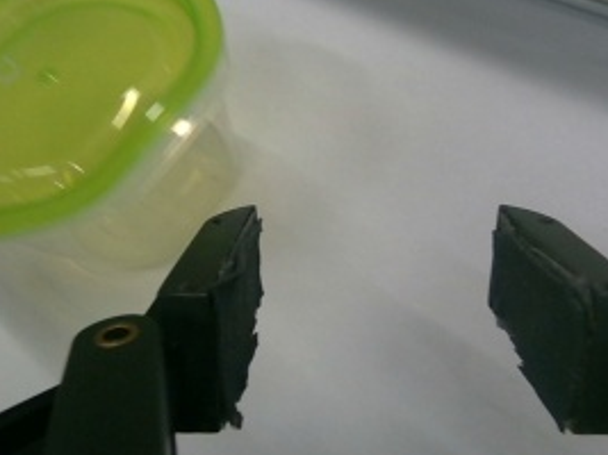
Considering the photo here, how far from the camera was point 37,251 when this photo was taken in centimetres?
19.8

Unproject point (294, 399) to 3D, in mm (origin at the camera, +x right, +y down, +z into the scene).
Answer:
(-2, 51, 150)

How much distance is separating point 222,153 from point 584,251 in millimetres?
147

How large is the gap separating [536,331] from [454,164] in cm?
9.9

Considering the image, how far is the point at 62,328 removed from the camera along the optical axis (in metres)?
0.18

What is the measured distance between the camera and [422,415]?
139 millimetres

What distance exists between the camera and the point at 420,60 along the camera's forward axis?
7.69 inches

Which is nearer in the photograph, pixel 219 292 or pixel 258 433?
pixel 219 292

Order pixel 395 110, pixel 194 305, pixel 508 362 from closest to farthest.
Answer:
pixel 194 305
pixel 508 362
pixel 395 110

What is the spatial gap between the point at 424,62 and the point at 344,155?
5.2 cm

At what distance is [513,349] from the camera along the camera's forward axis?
0.460ft

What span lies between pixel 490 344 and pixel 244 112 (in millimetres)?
130

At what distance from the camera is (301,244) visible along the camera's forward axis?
172 millimetres

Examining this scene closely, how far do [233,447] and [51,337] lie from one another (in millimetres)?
79

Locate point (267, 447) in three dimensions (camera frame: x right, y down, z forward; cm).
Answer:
(-1.0, 6.4, 14.6)

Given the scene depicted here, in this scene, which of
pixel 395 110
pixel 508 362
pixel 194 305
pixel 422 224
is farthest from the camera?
pixel 395 110

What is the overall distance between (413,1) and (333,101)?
62 millimetres

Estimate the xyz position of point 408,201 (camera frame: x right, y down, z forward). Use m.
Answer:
(0.036, -0.009, 0.169)

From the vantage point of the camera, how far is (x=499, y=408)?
0.14 m

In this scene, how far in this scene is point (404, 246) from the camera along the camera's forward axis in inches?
6.39

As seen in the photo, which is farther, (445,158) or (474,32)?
(474,32)

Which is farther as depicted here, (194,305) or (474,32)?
(474,32)

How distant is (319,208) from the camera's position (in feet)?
0.58
